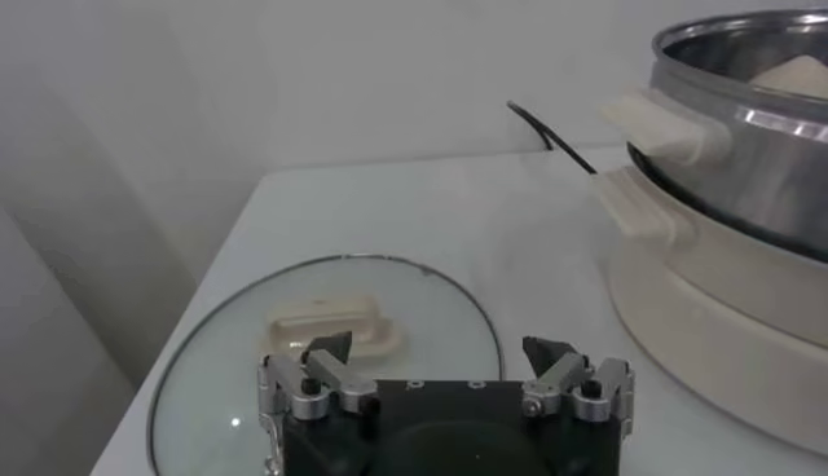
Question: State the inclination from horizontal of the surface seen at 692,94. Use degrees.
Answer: approximately 90°

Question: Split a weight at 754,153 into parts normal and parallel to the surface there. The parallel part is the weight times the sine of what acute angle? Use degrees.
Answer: approximately 90°

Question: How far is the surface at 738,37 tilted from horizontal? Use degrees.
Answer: approximately 77°

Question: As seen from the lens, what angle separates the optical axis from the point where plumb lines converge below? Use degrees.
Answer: approximately 54°

